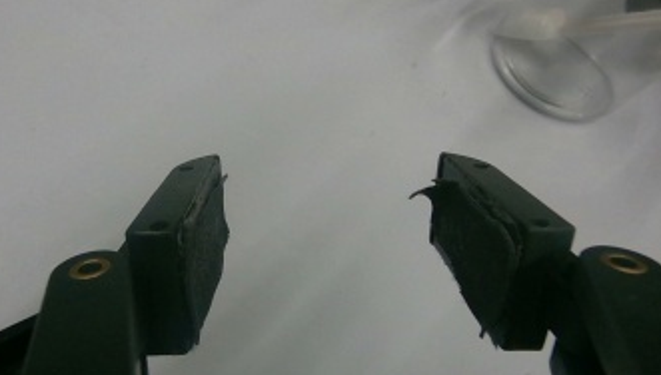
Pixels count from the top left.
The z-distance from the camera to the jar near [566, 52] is 24.0 centimetres.
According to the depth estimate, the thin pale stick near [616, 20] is 20.1 centimetres from the camera.
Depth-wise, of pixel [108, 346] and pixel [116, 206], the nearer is pixel [108, 346].
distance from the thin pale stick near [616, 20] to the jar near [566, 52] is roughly 3.9 centimetres
